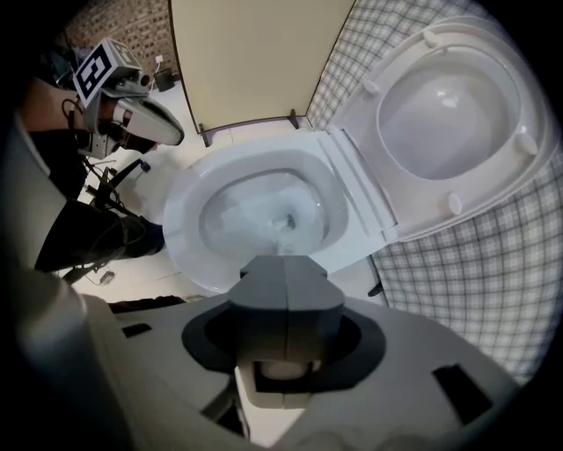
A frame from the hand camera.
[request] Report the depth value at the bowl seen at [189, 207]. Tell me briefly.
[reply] Depth: 24.2 centimetres.
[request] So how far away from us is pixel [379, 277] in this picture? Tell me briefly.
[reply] 71.0 centimetres.
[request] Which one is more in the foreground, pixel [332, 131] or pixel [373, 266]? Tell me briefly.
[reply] Pixel [332, 131], by the look of it.
